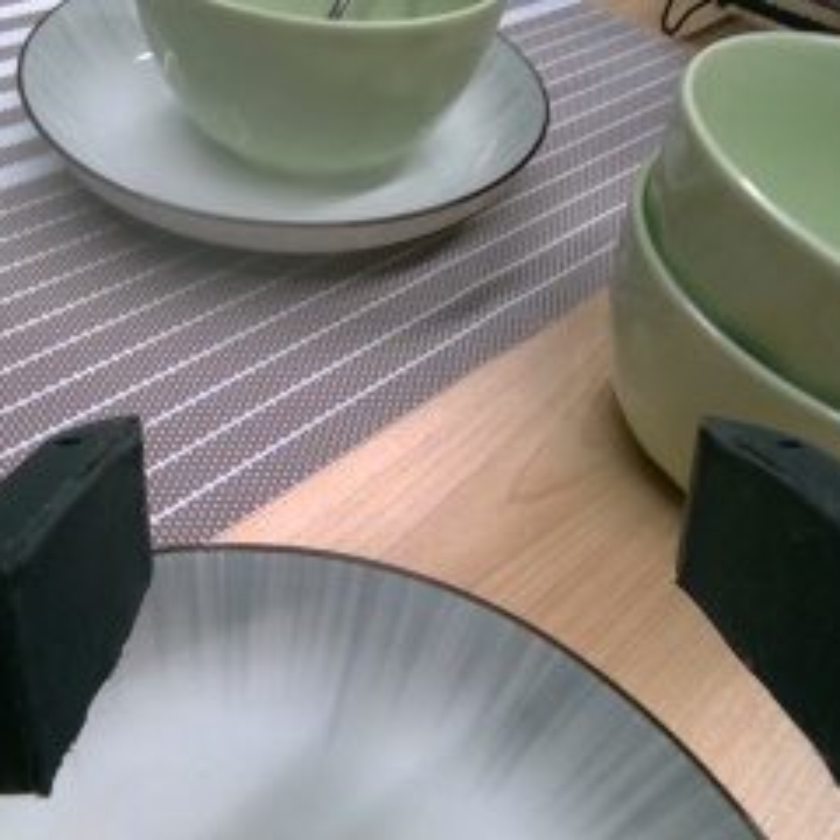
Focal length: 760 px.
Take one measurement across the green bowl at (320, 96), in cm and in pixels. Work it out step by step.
True span ≈ 9.1 cm
Edge pixels: (169, 87), (463, 87)
Span in the image = 463 - 169 = 294 px
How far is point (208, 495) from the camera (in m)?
0.187
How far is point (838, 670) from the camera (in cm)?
7.1
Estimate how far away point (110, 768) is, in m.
0.135
